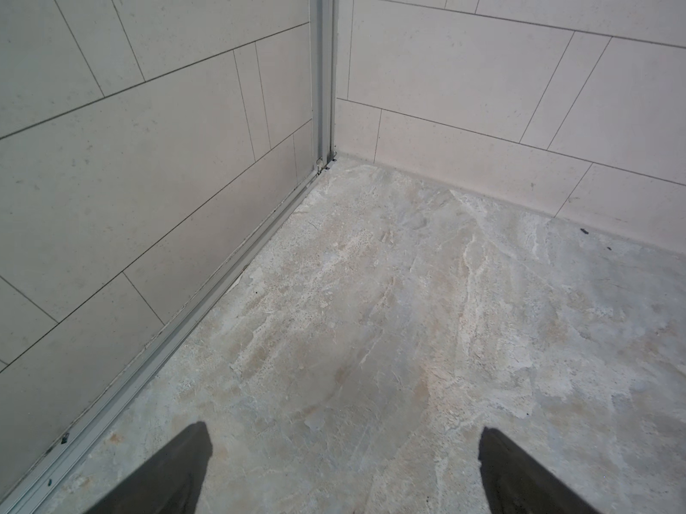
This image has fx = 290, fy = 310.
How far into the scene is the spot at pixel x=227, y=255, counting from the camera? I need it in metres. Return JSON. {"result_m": 0.384}
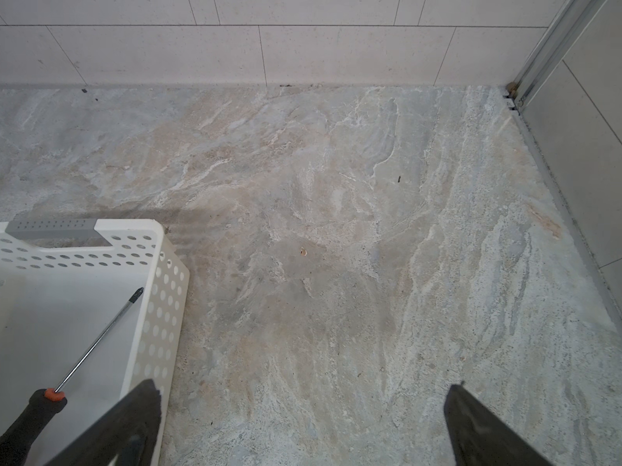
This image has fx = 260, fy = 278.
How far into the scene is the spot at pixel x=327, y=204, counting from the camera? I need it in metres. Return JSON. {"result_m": 0.348}
